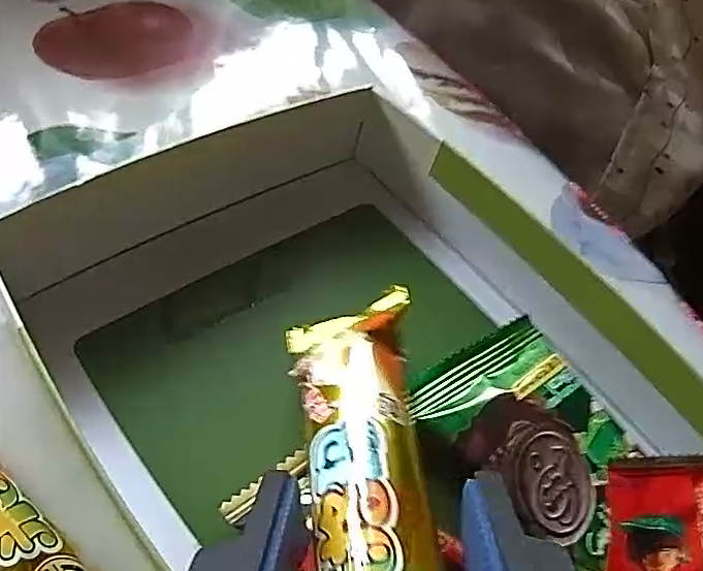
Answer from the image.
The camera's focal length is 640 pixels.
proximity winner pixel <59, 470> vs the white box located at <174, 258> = pixel <59, 470>
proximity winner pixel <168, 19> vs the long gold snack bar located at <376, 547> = the long gold snack bar located at <376, 547>
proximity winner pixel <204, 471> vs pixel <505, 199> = pixel <204, 471>
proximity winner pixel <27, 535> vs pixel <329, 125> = pixel <27, 535>
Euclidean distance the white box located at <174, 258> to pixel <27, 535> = 10.3cm
